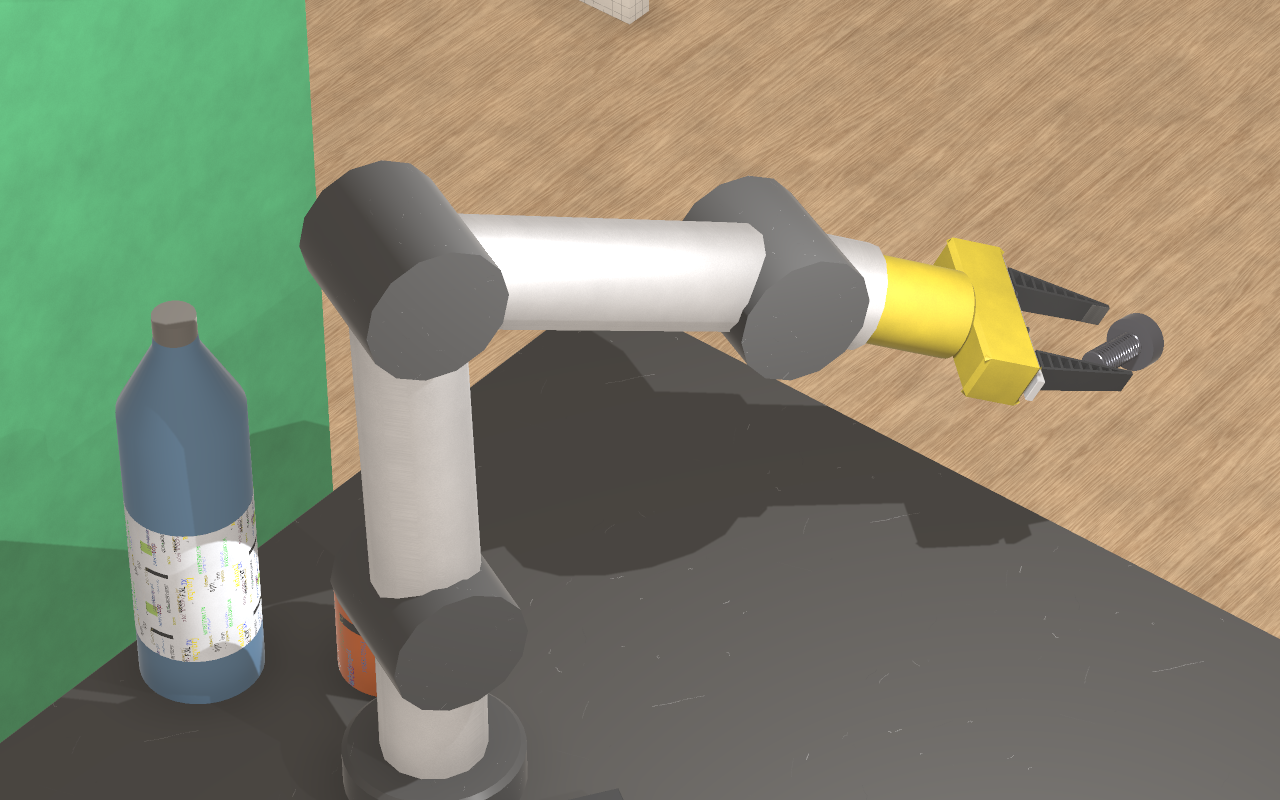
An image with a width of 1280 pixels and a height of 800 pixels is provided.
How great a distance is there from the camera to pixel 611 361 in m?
3.598

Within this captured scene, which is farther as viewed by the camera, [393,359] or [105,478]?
[105,478]

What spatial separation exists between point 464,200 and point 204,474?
5.992 ft

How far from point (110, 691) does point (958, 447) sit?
1.528m

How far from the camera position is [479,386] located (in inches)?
140.77

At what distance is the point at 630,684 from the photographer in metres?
3.328

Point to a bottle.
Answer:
(190, 517)

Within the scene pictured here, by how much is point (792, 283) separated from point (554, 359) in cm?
49.4

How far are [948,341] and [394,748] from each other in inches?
18.20

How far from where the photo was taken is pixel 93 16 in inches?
139.39

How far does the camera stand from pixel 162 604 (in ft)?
10.693

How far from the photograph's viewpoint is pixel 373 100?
5.122 meters

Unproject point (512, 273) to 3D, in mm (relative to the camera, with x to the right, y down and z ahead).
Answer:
(-79, -79, 2984)

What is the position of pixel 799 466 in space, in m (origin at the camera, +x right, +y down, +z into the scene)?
(0.117, 0.049, 3.505)

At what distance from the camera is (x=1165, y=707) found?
3.309 metres

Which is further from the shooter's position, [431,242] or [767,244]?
[767,244]

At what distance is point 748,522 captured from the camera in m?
3.458

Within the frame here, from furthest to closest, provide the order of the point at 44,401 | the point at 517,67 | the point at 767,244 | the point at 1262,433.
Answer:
the point at 517,67 → the point at 1262,433 → the point at 44,401 → the point at 767,244
